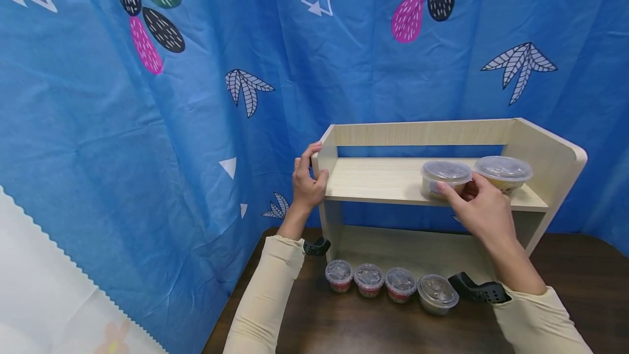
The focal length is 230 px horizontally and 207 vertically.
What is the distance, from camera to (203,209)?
0.446m

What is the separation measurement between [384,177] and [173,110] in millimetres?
440

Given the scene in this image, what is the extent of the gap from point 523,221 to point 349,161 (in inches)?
14.98

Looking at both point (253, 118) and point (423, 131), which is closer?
point (423, 131)

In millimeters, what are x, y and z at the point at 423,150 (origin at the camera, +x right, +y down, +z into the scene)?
(281, -76, 586)

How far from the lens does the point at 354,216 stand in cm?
76.7

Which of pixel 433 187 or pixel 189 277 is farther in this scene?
pixel 189 277

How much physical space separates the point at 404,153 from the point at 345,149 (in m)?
0.154

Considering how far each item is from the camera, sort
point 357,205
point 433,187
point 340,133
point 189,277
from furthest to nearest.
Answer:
point 357,205 → point 340,133 → point 189,277 → point 433,187

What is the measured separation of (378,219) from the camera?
2.412ft

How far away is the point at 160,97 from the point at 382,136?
1.512 ft

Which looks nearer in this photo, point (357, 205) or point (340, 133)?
point (340, 133)

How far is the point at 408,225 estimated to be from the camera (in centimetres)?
70.6

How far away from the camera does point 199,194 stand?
0.439 meters

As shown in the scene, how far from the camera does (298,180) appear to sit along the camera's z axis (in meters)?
0.420

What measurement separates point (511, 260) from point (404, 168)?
29.3 cm

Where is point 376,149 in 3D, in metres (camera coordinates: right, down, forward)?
(0.164, -0.081, 0.603)

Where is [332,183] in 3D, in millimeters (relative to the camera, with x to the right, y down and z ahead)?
(40, 15, 512)

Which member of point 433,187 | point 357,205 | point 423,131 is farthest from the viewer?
point 357,205

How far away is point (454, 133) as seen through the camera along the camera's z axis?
512 mm

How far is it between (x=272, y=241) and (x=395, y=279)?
32.5 cm

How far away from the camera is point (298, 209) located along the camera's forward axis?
0.424 m

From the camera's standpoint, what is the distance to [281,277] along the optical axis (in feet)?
1.201
